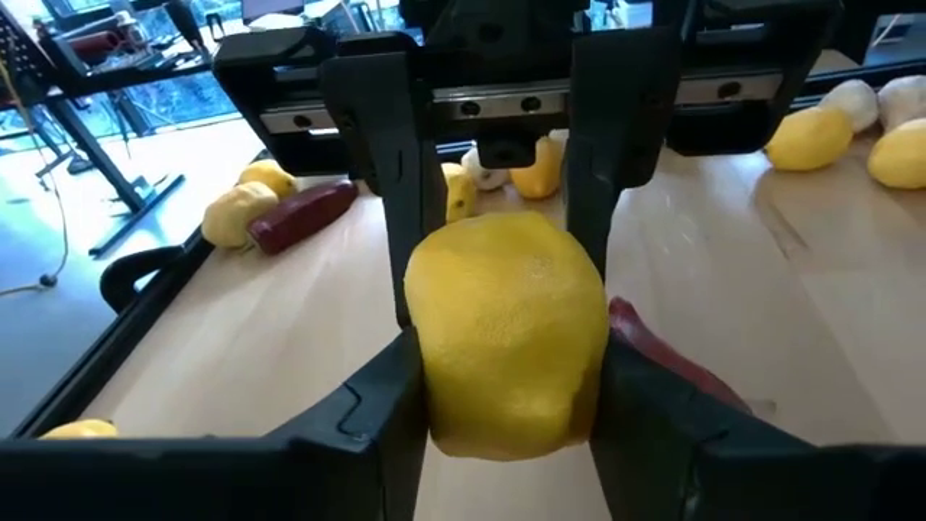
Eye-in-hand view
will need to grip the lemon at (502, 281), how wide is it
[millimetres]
Roughly 36 millimetres.
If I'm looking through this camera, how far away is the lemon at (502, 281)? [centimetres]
Looks like 8.7 centimetres.
